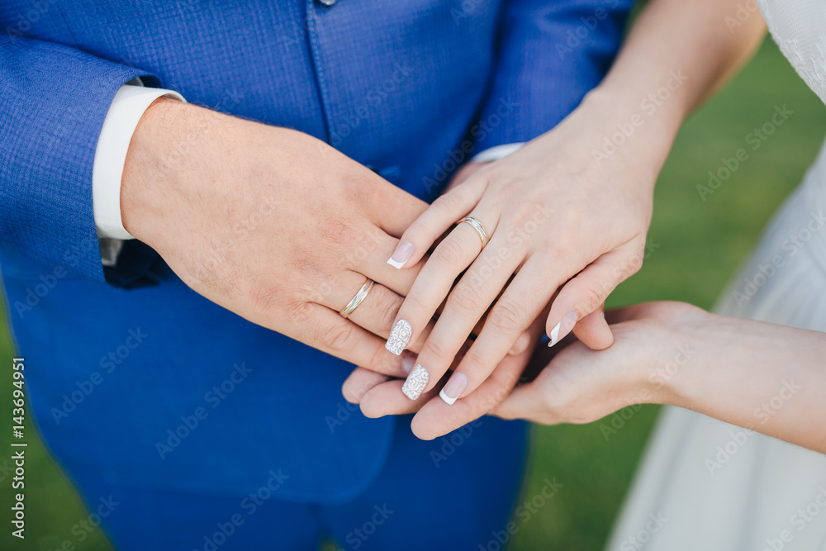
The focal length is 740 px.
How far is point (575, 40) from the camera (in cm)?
48.8
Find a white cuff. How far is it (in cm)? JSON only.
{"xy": [116, 155], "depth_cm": 36.1}
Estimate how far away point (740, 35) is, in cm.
49.1
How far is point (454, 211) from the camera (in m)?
0.416
